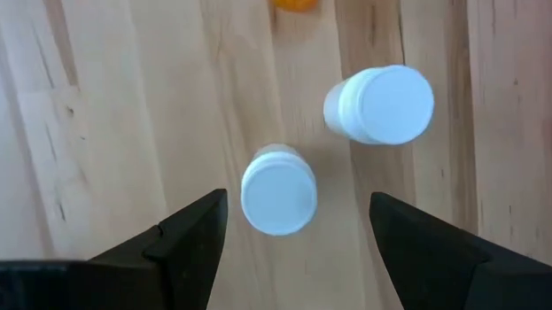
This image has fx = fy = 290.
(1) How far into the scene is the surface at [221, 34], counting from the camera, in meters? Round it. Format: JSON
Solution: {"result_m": 0.19}
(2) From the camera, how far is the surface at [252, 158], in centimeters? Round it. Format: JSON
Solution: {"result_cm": 20}
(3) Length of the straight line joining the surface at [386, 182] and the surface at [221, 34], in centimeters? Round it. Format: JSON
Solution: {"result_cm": 15}
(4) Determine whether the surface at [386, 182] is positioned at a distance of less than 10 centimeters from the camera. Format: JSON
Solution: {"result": false}
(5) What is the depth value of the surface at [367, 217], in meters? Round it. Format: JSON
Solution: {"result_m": 0.21}
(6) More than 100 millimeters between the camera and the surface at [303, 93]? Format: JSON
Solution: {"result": true}
